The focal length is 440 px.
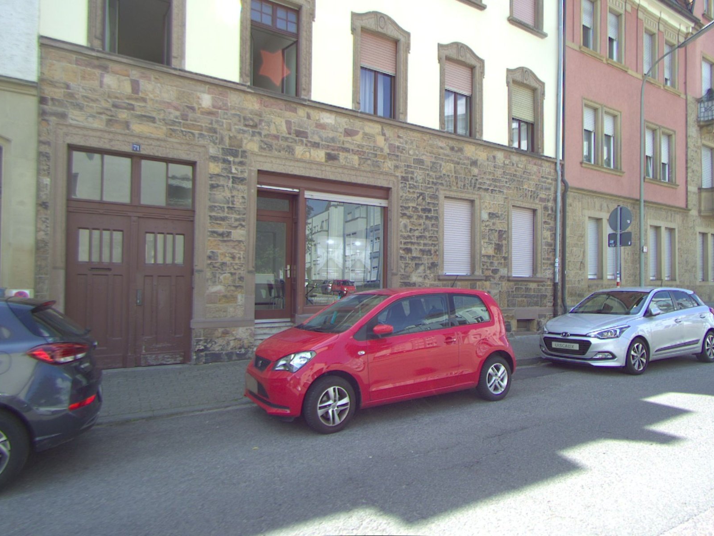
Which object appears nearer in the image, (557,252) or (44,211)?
(44,211)

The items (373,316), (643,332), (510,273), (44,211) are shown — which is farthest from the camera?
(510,273)

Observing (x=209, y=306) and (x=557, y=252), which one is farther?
(x=557, y=252)

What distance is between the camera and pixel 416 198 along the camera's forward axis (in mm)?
9979

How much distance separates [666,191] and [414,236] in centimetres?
1173

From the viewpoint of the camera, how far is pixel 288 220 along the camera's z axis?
9.16m

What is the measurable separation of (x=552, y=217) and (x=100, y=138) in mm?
10907

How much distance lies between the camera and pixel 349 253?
9.49 metres

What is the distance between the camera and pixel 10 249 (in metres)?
6.48

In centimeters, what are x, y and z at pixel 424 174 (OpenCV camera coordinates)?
(159, -209, 1018)

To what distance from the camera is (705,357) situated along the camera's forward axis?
8.40m

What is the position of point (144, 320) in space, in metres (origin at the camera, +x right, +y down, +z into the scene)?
(-3.57, 0.84, 7.58)

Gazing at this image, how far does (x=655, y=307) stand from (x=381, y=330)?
19.0ft

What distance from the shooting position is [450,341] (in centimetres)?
537

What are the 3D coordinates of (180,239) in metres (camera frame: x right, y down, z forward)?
(-3.75, -0.58, 9.54)

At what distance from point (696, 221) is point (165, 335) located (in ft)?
62.1

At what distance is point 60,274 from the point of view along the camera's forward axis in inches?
271

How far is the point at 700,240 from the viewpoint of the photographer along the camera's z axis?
1689 centimetres

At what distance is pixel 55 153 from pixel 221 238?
2.64 m

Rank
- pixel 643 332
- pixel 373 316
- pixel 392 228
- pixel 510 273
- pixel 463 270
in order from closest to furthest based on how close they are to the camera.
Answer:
pixel 373 316 → pixel 643 332 → pixel 392 228 → pixel 463 270 → pixel 510 273

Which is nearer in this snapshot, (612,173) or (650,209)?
(612,173)

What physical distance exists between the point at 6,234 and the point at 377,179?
636cm

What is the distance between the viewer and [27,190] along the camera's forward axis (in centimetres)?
659
